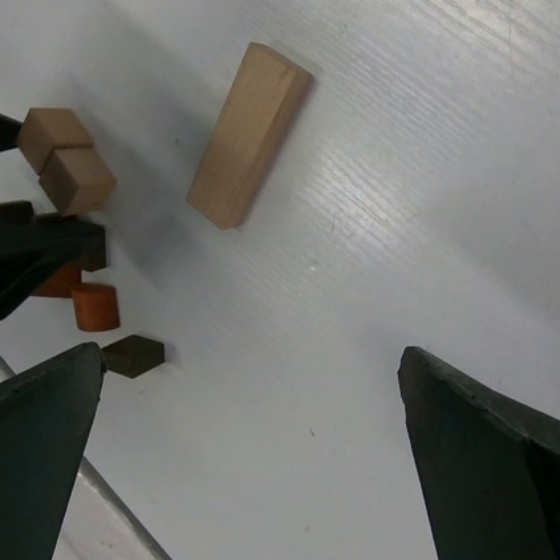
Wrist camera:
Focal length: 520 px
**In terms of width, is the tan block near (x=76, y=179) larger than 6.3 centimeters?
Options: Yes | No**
No

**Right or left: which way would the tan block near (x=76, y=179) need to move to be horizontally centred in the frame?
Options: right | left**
right

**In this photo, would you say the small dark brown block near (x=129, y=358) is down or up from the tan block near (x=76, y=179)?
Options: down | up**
down

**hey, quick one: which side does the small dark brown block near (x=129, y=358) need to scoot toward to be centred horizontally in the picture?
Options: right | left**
right

